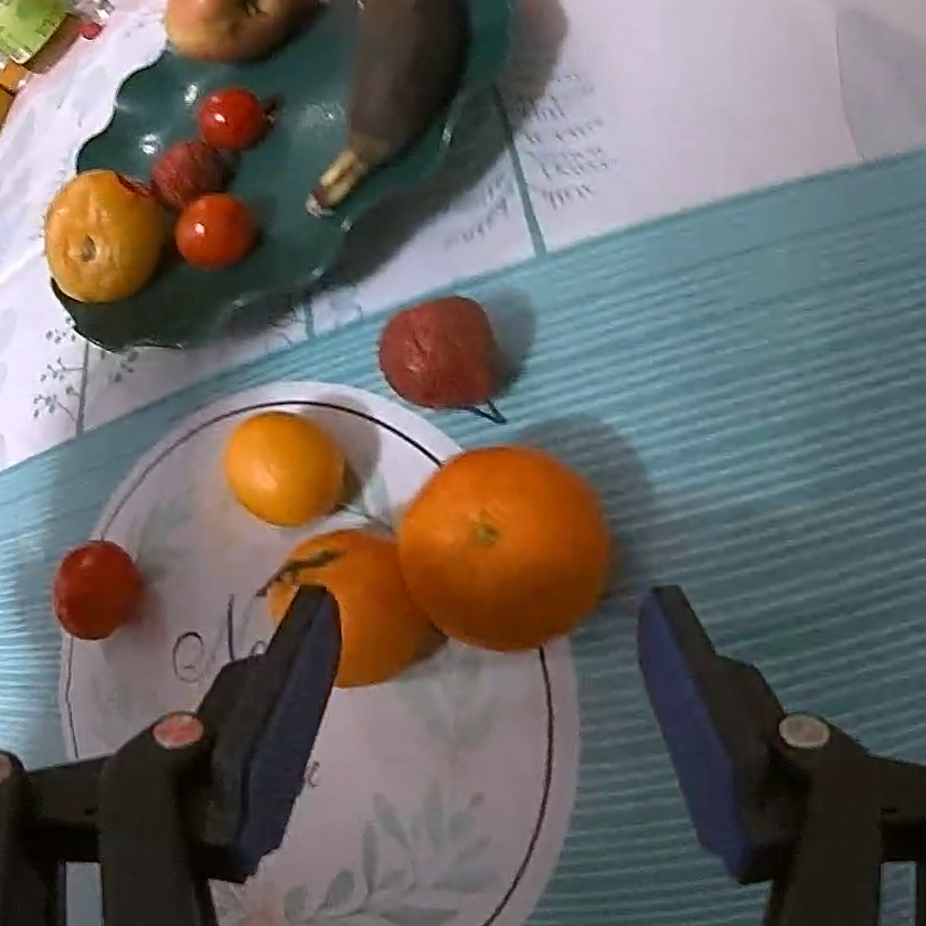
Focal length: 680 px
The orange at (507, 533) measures 0.05 metres across.
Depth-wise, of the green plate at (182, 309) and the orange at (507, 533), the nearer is the orange.
